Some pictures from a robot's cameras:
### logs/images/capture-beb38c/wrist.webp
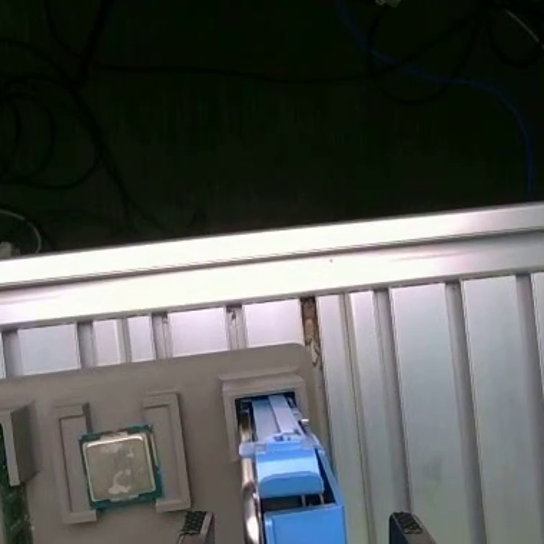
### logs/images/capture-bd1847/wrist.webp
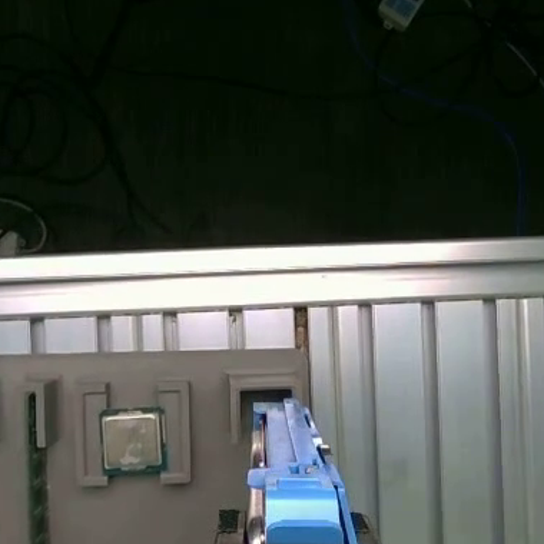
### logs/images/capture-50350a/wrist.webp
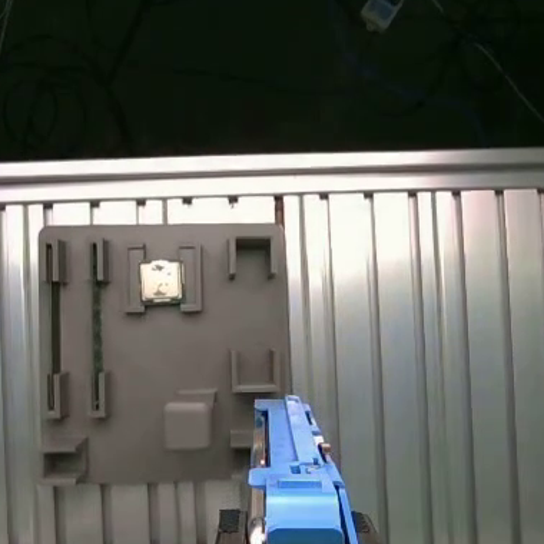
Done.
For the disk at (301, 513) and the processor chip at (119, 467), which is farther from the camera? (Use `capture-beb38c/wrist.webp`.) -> That's the processor chip.
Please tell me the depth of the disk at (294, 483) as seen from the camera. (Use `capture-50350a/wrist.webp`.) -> The disk at (294, 483) sits about 14.0 centimeters away.
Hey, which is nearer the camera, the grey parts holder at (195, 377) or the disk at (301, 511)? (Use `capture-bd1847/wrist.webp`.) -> Going with the disk.
